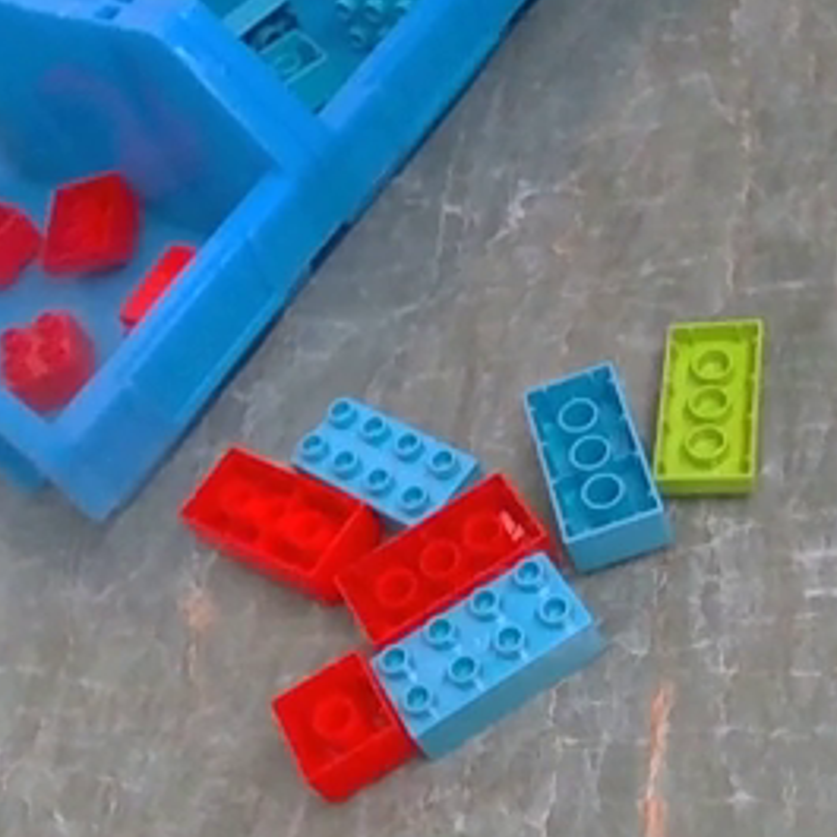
Q1. Tell me how wide the light blue brick at x=519, y=630 is. (in m) Format: JSON
A1. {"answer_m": 0.036}

Q2. Measure the red lego at x=484, y=532 to the light blue brick at x=519, y=630, straight line. (in m) Format: JSON
A2. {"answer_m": 0.042}

Q3. How long would the red lego at x=484, y=532 be if I held it up to a ruler, in m? Format: JSON
A3. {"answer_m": 0.063}

Q4. Length of the light blue brick at x=519, y=630 (longest side), in m? Format: JSON
A4. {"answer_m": 0.062}

